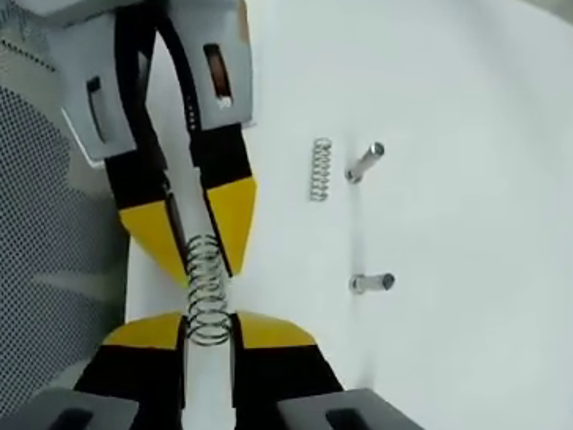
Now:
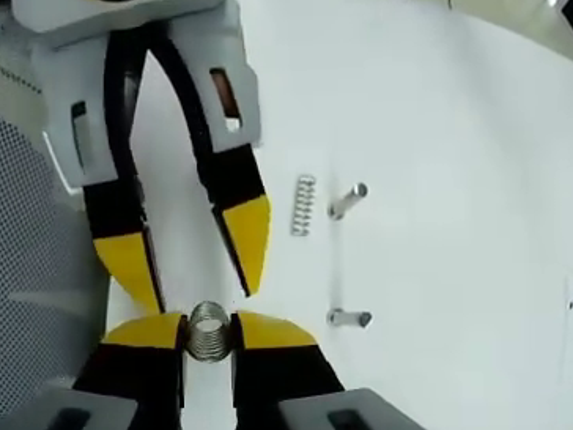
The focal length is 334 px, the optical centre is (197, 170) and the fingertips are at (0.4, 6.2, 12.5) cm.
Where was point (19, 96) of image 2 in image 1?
[34, 74]
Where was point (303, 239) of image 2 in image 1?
[322, 203]
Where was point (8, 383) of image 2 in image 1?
[30, 365]
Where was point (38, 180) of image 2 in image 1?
[57, 155]
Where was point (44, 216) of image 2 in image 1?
[66, 191]
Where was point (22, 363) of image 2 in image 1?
[45, 344]
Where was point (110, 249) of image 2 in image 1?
[135, 219]
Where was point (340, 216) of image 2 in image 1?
[358, 179]
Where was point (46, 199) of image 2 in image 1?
[67, 174]
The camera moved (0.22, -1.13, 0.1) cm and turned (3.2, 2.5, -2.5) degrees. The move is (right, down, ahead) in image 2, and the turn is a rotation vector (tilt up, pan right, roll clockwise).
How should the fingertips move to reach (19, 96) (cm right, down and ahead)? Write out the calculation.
Same point in image 1: (34, 74)
Lens distortion: too large to triangulate
Depth ≈ 23.8 cm
Right of the camera ≈ -14.3 cm
Down from the camera ≈ -5.9 cm
Offset = (right, down, depth) − fingertips = (-14.3, -5.9, 23.8) − (0.4, 6.2, 12.5) = (-14.7, -12.1, 11.3) cm
Would closing now pinch that exact spot? no
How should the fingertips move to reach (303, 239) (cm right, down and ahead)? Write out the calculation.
Same point in image 1: (322, 203)
Lens distortion: too large to triangulate
Depth ≈ 26.8 cm
Right of the camera ≈ 9.0 cm
Down from the camera ≈ 5.9 cm
Offset = (right, down, depth) − fingertips = (9.0, 5.9, 26.8) − (0.4, 6.2, 12.5) = (8.6, -0.3, 14.3) cm
Would closing now pinch that exact spot? no
